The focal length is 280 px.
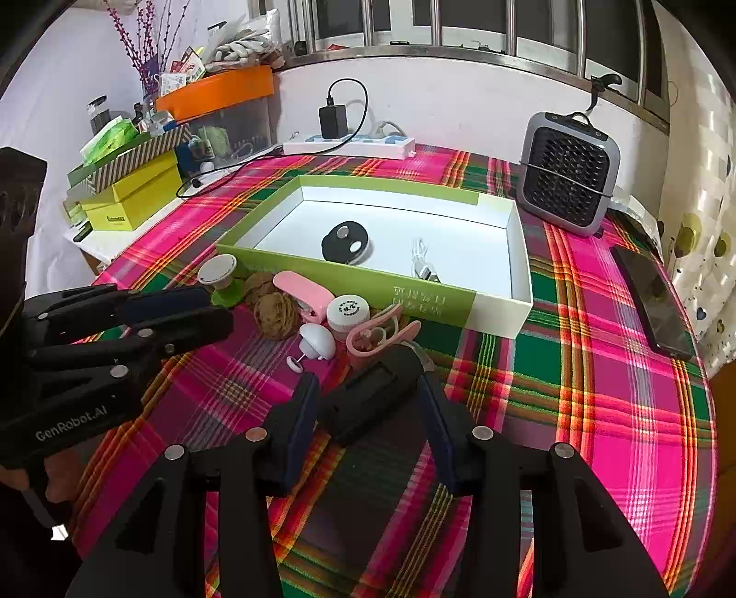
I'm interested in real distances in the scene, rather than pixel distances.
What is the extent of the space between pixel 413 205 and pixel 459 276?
10.7 cm

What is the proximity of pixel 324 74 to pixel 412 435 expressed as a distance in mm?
662

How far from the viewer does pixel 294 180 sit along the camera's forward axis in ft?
0.96

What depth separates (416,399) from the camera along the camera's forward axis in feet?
0.50

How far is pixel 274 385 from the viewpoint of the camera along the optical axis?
163mm

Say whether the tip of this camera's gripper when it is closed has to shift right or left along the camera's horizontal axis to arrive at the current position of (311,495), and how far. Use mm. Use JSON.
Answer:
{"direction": "left", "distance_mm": 29}

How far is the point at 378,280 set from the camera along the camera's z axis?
17.6 cm

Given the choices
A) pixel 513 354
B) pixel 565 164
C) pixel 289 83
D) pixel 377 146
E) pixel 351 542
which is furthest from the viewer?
pixel 289 83

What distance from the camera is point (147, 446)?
128 mm

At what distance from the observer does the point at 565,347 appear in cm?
16.5

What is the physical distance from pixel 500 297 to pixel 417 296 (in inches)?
2.04

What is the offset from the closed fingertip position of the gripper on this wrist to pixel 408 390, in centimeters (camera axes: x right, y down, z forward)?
(2.1, 0.7, 1.6)

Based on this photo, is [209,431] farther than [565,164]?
No

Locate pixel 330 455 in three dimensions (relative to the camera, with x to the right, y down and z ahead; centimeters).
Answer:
(-1.9, 7.7, 13.3)

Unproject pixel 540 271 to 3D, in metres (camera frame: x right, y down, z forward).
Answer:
(0.158, -0.034, 0.221)

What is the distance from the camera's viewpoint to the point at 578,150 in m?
0.20

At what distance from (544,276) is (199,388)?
289mm

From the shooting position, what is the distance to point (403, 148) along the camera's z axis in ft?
1.35

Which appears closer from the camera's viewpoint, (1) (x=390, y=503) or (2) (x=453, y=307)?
(1) (x=390, y=503)

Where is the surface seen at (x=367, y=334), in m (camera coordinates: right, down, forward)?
(0.001, 0.015, 0.165)

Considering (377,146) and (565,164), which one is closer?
(565,164)

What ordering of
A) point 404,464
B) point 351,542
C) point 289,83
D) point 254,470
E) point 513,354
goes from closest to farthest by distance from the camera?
1. point 254,470
2. point 351,542
3. point 404,464
4. point 513,354
5. point 289,83

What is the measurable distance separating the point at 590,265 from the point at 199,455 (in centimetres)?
34.0

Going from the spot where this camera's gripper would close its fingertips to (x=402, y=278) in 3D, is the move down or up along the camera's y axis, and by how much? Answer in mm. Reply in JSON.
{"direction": "up", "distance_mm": 54}

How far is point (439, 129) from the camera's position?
0.46m

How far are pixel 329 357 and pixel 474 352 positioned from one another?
91 millimetres

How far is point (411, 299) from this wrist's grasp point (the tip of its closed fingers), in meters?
0.07
